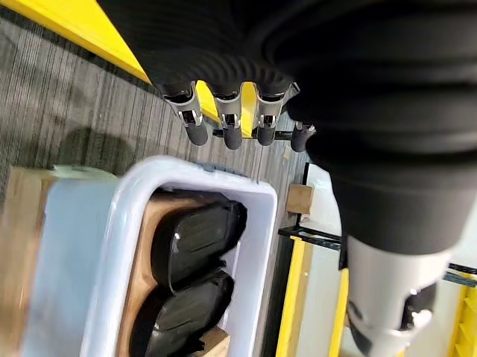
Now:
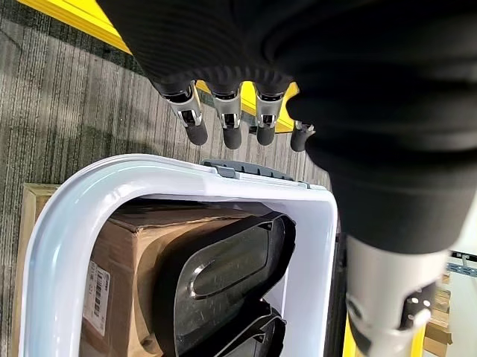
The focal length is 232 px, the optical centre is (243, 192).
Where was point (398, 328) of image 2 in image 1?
on the gripper
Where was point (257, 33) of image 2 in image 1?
on the gripper
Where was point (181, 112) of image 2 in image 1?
on the gripper
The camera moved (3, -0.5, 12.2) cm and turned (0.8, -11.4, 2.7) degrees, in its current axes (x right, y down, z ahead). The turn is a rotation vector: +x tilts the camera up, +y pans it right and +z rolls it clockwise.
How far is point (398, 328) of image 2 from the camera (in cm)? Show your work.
In image 1: it moves with the camera, so can't triangulate
Estimated depth ≈ 7.4 cm
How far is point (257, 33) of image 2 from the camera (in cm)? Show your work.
In image 1: it moves with the camera, so can't triangulate
Estimated depth ≈ 6.2 cm
